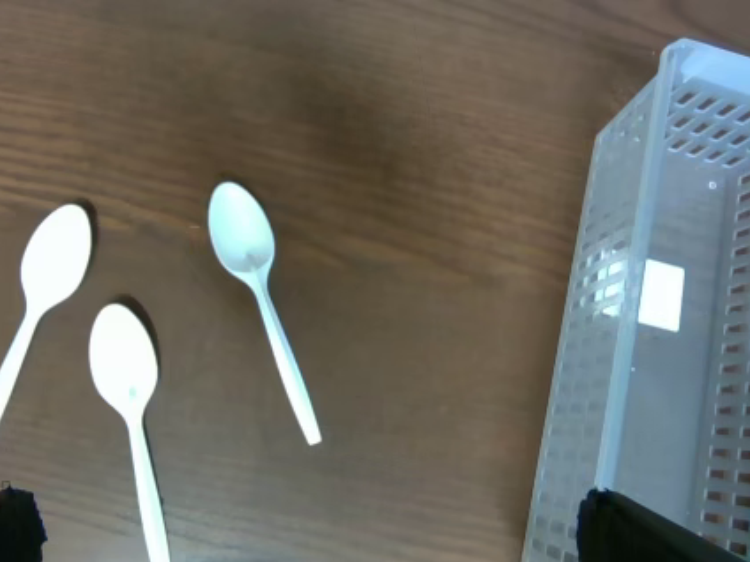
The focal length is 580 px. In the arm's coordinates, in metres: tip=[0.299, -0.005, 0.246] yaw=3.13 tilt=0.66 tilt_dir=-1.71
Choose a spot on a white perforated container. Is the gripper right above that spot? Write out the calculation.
White perforated container: at (710, 391)
Spot straight below the gripper: (256, 458)
Error right in the image: about 0.295 m
Error up in the image: about 0.045 m
Image right, in the arm's axes = (cos(yaw), sin(yaw)) = (cos(3.13), sin(3.13)) = (-1.000, 0.012)
Image up, in the arm's axes = (-sin(yaw), cos(yaw)) = (-0.012, -1.000)
Move = error right * image right + error up * image up = 0.295 * (-1.000, 0.012) + 0.045 * (-0.012, -1.000) = (-0.296, -0.041) m
Goal = tip + move = (0.299, -0.005) + (-0.296, -0.041) = (0.003, -0.046) m
Length of the move = sqrt((-0.296)^2 + (-0.041)^2) = 0.299 m
Lined up (within 0.02 m)? 0.299 >= 0.02, so no
